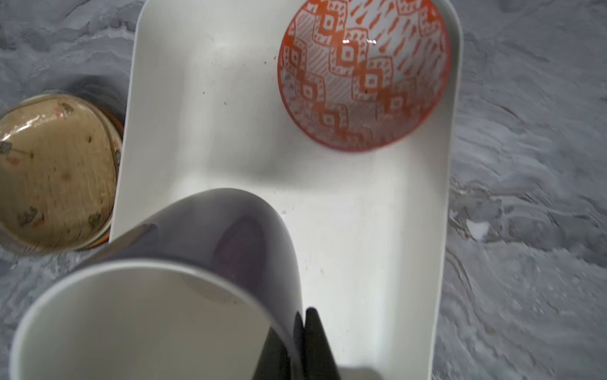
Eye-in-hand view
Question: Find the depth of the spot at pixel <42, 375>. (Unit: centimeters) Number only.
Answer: 7.6

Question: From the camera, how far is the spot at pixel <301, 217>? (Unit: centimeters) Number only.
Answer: 25.5

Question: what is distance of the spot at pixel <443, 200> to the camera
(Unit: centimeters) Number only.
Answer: 17.3

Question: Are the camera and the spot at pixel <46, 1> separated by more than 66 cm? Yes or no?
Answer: no

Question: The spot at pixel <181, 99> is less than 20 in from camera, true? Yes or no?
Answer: yes

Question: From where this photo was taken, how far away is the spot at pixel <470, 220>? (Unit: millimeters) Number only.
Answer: 247

